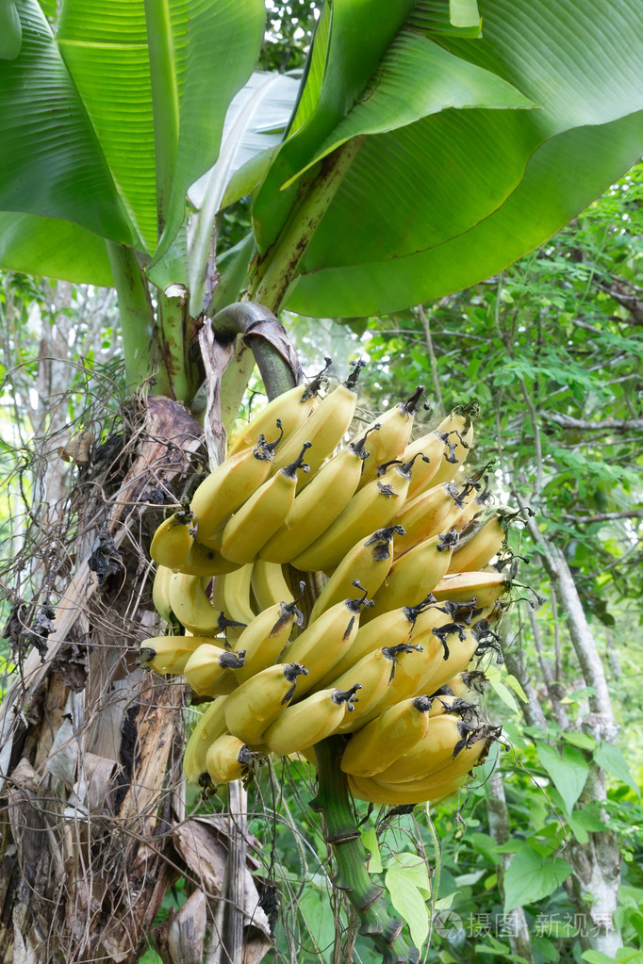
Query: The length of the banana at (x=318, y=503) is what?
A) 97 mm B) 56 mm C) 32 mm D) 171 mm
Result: D
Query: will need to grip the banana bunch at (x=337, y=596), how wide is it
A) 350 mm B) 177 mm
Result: A
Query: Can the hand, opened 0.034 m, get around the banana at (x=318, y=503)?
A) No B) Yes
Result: A
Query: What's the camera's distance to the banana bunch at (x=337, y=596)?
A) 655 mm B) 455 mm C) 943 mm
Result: C
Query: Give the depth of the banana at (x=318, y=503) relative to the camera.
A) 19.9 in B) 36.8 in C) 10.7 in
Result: B
